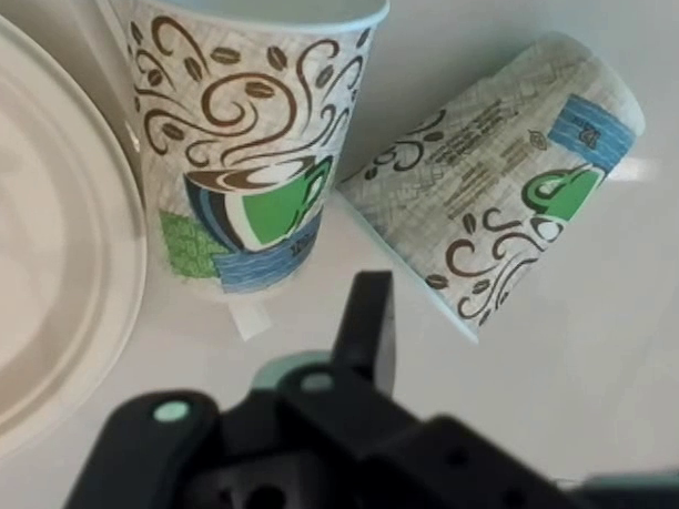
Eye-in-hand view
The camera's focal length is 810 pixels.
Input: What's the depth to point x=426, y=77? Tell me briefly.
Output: Approximately 34.9 centimeters.
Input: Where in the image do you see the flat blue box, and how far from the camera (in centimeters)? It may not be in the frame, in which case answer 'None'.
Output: None
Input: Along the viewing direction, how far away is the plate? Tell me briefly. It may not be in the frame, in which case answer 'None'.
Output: Somewhere near 31.2 centimeters.
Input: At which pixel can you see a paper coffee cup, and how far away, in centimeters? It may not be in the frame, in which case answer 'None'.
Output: x=250, y=122, 25.7 centimeters
